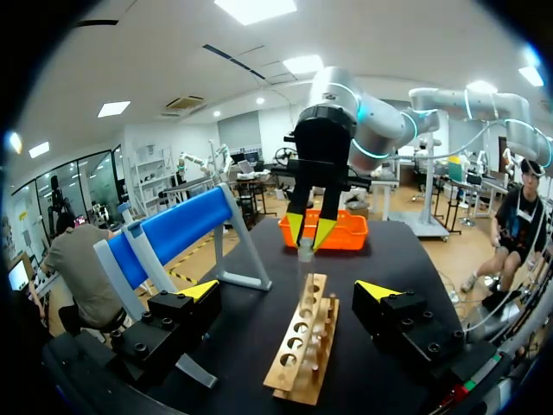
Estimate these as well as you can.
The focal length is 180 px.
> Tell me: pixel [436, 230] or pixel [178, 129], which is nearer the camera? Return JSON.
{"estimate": "pixel [436, 230]"}
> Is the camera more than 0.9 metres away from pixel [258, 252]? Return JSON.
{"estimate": false}
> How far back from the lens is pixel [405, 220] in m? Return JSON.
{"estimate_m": 2.16}
